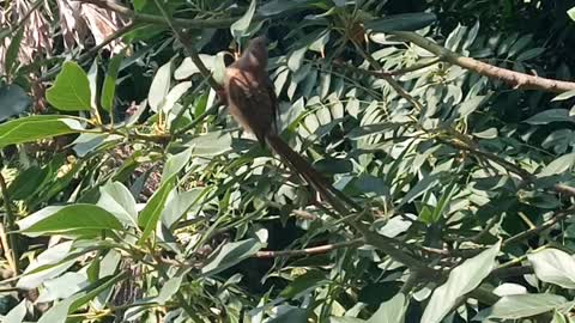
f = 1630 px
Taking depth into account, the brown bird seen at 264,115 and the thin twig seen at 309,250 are 1.6 feet apart.
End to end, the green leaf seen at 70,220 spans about 0.5 feet.
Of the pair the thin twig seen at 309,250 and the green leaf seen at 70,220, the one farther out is the thin twig.
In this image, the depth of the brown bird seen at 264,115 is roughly 8.0 feet.
